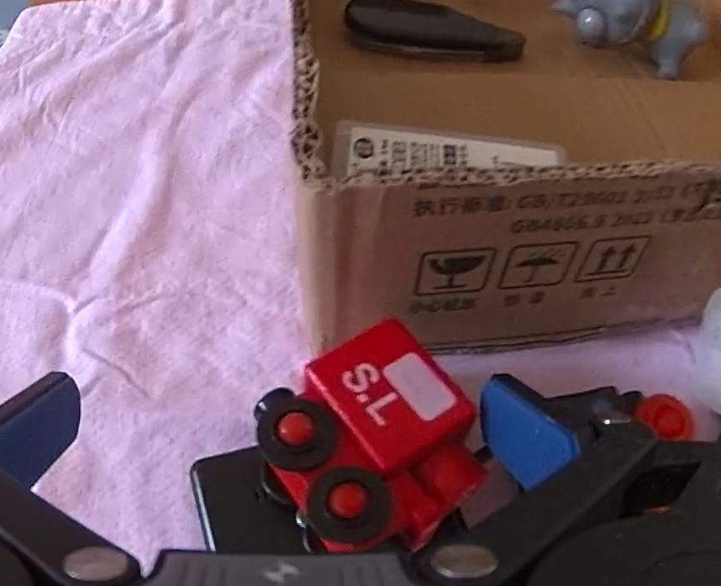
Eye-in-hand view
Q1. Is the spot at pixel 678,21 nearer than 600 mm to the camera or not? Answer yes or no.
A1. yes

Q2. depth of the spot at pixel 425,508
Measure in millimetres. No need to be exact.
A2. about 135 mm

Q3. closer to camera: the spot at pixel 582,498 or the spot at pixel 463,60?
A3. the spot at pixel 582,498

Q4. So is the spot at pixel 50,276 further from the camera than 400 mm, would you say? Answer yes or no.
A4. no

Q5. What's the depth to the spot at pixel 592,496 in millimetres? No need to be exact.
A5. about 77 mm

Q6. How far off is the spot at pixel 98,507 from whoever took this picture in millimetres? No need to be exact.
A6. about 162 mm

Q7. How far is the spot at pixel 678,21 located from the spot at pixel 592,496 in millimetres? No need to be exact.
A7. about 269 mm

